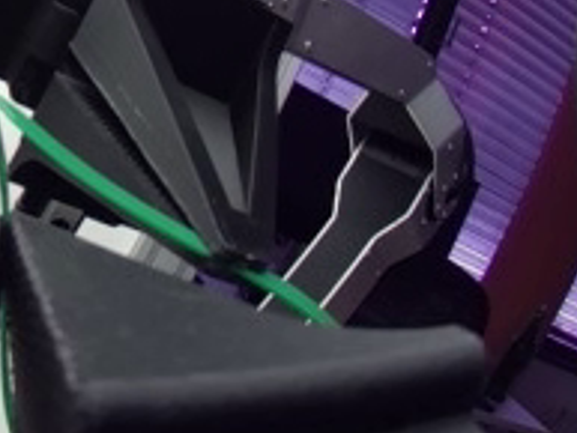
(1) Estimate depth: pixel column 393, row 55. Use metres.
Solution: 0.391 metres
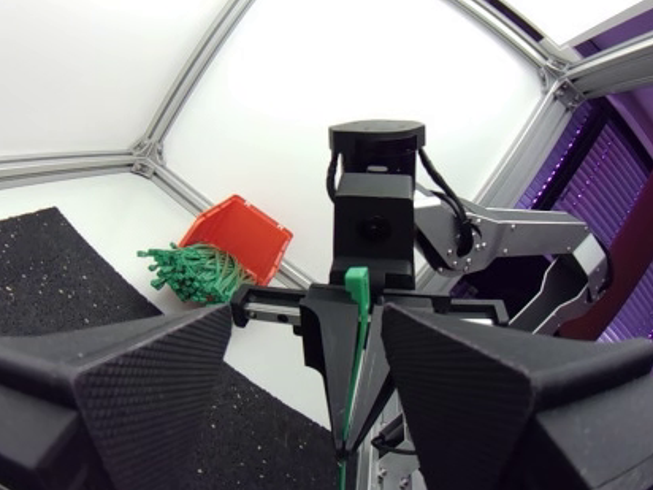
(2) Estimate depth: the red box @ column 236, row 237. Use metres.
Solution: 0.703 metres
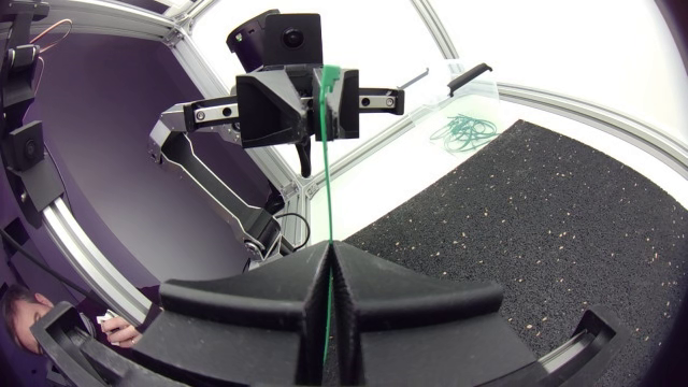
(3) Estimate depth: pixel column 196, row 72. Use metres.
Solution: 0.642 metres
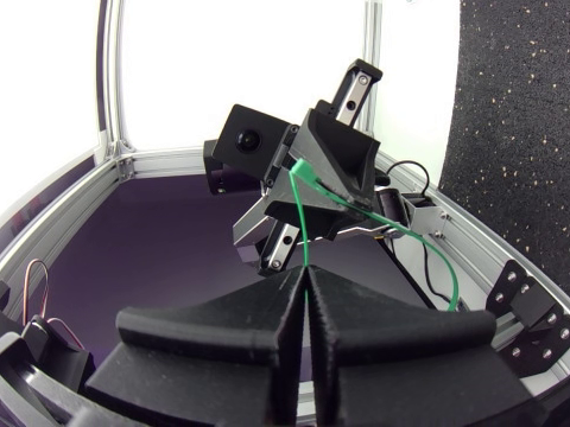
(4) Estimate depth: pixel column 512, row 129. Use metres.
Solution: 0.264 metres
